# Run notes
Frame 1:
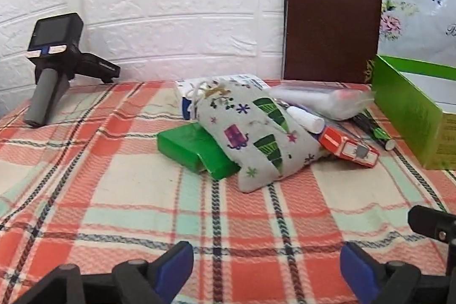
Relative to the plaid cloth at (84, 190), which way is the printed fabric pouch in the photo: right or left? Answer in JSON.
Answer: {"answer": "right"}
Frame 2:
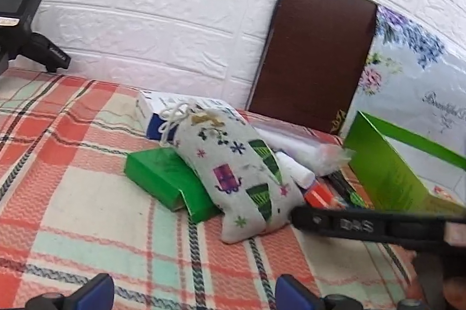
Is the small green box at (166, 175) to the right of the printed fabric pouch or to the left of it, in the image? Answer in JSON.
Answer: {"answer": "left"}
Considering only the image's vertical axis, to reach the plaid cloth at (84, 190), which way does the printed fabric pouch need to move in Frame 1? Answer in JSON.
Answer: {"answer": "down"}
